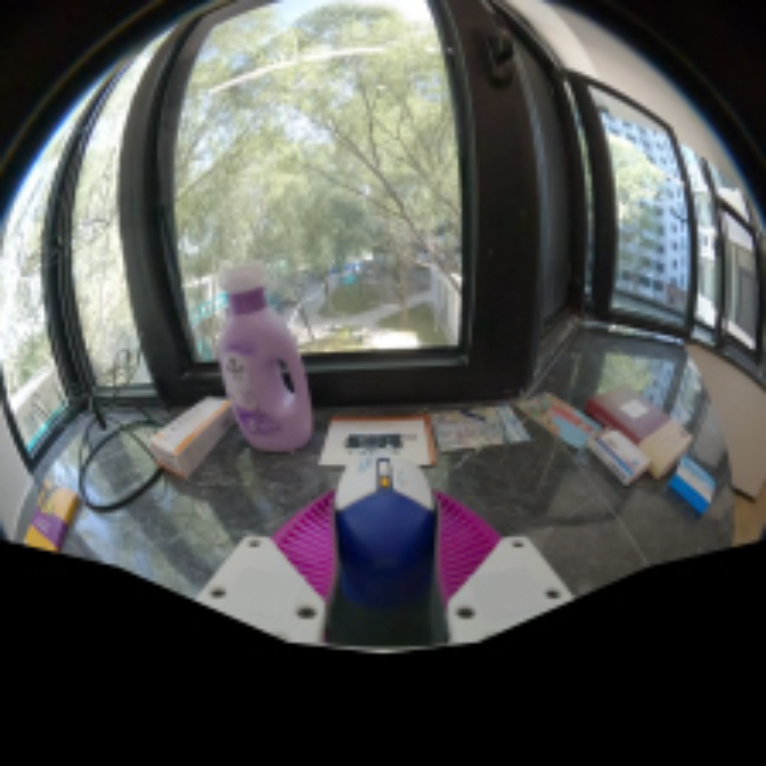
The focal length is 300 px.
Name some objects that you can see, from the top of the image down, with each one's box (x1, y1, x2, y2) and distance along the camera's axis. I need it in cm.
- purple detergent bottle: [219, 260, 311, 451], 34.8 cm
- dark red box: [585, 386, 670, 445], 39.6 cm
- white small box: [150, 397, 233, 479], 35.6 cm
- white card: [318, 414, 438, 465], 44.5 cm
- white small box: [588, 427, 650, 486], 32.3 cm

